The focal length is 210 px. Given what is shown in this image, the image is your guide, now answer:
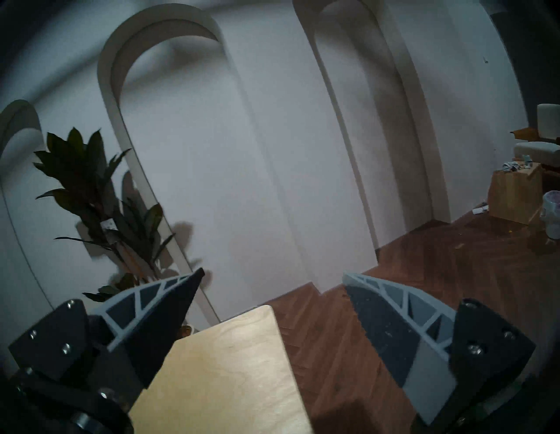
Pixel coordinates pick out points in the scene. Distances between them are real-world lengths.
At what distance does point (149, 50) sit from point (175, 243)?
132.5 centimetres

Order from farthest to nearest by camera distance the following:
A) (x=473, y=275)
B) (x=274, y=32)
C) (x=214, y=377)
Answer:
(x=274, y=32)
(x=473, y=275)
(x=214, y=377)

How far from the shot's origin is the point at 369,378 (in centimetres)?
81.4

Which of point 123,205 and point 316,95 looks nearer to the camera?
point 123,205

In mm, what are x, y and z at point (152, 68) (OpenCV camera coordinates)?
(-810, -971, 1228)

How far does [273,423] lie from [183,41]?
1.838 m

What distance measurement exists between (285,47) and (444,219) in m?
1.851

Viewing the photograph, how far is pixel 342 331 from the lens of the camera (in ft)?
3.705

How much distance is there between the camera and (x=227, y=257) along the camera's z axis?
154.6cm

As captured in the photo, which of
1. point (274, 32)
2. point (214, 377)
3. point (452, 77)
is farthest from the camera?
point (452, 77)

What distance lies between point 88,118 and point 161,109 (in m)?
0.445

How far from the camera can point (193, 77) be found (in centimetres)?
129.0

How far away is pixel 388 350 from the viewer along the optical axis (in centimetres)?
7.5

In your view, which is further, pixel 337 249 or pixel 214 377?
pixel 337 249

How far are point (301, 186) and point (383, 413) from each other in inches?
47.54

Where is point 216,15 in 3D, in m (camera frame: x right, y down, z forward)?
(-0.355, -1.209, 1.081)

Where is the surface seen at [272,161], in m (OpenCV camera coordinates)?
(-0.020, -0.330, 1.302)

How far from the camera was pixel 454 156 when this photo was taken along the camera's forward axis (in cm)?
155.9

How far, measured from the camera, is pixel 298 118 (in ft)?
4.205

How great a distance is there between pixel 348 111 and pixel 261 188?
87.7cm

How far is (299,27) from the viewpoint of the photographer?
46.52 inches

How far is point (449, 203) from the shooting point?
5.312ft

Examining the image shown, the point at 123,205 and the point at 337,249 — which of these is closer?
the point at 123,205
